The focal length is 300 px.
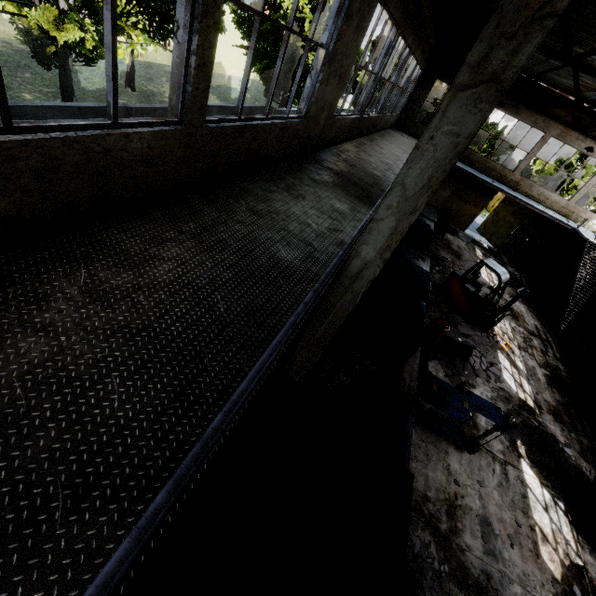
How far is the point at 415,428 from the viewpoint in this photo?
8.03 metres

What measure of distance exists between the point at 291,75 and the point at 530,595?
25.1 metres

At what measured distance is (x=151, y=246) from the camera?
3.31m

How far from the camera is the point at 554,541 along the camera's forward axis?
23.5 ft

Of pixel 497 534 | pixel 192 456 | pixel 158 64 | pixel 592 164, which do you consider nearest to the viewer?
pixel 192 456

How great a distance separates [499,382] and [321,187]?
984 centimetres

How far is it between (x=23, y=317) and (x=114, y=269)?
82cm

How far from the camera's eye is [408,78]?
1659 centimetres

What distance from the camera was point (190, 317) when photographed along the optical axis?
9.22ft

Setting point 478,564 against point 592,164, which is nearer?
point 478,564

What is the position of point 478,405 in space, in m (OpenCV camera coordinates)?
(4.33, 2.59, 7.16)

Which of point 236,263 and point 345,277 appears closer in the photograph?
point 236,263

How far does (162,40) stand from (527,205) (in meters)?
21.7

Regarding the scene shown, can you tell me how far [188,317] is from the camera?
2803 mm

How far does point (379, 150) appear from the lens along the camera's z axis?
507 inches

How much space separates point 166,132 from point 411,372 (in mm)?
9087

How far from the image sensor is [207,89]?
366 cm

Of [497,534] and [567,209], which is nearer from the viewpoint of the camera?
[497,534]

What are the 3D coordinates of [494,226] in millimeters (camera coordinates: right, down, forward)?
(15904, -5752, 24062)

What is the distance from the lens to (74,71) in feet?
61.8

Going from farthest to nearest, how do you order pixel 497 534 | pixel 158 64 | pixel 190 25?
pixel 158 64, pixel 497 534, pixel 190 25

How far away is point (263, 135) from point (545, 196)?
23678mm

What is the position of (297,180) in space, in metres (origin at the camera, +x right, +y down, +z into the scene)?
(-0.01, -2.57, 6.51)
